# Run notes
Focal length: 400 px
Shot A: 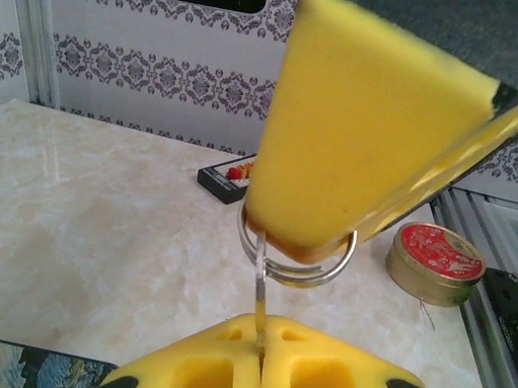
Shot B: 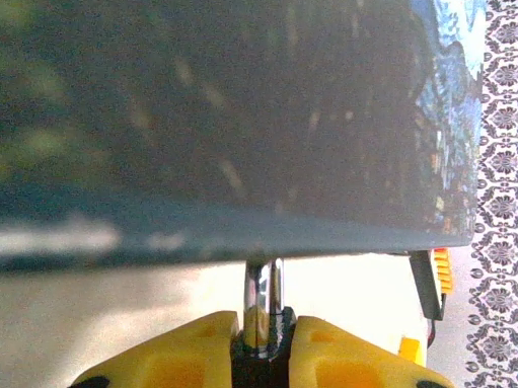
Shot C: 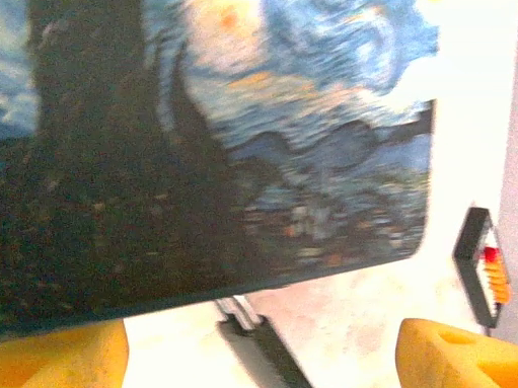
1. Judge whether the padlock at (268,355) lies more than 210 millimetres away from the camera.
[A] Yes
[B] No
[B]
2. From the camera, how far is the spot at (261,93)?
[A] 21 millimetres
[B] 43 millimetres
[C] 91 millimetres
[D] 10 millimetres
[C]
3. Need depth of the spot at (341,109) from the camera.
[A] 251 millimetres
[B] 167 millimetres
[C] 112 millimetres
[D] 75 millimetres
[C]
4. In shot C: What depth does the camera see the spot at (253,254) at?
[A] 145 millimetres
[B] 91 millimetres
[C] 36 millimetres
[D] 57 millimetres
[B]
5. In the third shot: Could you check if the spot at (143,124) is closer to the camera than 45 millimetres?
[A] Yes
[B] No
[B]
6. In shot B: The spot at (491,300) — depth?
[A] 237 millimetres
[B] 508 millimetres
[B]
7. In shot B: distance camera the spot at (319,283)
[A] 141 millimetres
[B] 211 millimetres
[B]
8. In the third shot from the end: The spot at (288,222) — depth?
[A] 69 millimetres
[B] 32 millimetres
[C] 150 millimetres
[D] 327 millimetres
[A]
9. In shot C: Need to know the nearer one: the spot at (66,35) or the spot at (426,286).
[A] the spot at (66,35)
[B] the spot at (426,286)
[A]
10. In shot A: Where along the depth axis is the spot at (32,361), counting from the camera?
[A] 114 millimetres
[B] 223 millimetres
[B]
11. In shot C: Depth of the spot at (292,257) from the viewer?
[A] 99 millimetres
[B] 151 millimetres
[A]
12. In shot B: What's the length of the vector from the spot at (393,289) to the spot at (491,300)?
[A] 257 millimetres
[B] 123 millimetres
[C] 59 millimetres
[A]
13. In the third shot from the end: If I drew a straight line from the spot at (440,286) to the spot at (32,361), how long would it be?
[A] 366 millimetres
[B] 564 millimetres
[A]
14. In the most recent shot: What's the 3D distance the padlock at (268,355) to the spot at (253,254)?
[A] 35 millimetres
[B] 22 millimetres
[A]
